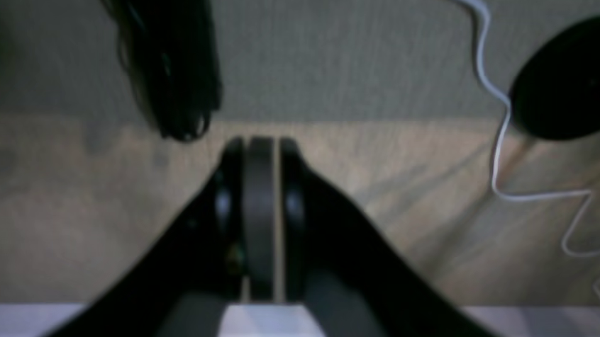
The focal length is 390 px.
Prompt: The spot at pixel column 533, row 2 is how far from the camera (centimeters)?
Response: 23.4 centimeters

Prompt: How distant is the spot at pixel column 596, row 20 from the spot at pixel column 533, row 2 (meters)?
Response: 0.043 meters

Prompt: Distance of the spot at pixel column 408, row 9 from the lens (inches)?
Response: 8.9 inches

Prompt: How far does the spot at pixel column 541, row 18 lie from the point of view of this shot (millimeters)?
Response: 239 millimeters

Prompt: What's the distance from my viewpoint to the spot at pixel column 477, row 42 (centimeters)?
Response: 24.4 centimeters

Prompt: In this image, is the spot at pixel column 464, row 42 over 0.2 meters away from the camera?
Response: yep

